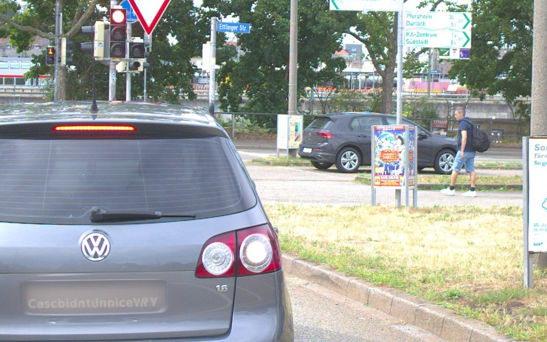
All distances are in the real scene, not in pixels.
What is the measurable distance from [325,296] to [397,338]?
1956mm

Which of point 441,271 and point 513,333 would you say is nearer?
point 513,333

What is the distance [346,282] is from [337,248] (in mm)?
2273

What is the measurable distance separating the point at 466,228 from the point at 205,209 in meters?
9.84

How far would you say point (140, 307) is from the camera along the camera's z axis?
17.9 ft

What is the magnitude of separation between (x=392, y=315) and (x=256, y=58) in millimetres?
38353

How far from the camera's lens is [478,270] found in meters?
11.5

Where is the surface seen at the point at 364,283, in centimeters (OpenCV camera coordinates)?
(73, 90, 1104)

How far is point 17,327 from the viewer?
535 cm

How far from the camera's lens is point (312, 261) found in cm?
1241

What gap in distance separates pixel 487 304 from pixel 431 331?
43 cm

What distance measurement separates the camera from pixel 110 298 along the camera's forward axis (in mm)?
5407

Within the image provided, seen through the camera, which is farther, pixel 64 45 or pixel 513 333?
pixel 64 45

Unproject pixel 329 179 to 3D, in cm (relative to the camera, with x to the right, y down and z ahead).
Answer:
(123, 19, 2960)

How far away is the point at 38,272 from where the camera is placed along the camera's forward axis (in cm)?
533

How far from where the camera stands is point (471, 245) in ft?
45.6

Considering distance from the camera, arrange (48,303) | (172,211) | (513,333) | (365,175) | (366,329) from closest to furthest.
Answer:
(48,303)
(172,211)
(513,333)
(366,329)
(365,175)

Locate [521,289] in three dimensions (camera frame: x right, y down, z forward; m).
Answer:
(1.88, 0.89, 10.32)

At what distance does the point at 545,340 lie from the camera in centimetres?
819

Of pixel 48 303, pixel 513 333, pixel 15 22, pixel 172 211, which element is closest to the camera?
pixel 48 303

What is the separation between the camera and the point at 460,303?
985 cm

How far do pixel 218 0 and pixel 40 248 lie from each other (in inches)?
1627
